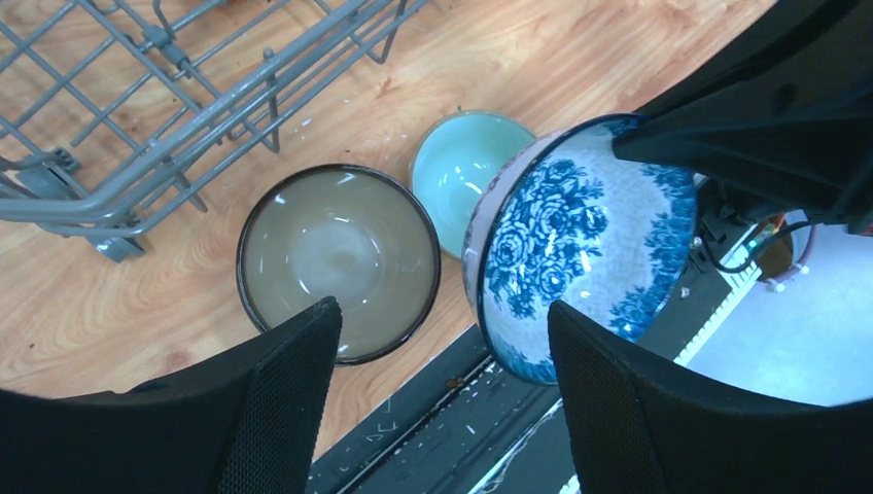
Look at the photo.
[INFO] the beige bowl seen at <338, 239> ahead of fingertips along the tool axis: 111 millimeters
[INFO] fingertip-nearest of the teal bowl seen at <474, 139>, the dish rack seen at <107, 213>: the dish rack
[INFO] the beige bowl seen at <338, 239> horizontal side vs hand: left
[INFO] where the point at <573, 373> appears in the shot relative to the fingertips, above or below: below
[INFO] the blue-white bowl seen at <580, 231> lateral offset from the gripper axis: right by 69 millimeters
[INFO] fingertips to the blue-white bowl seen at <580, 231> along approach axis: 74 millimeters
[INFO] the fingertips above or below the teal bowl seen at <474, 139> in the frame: below
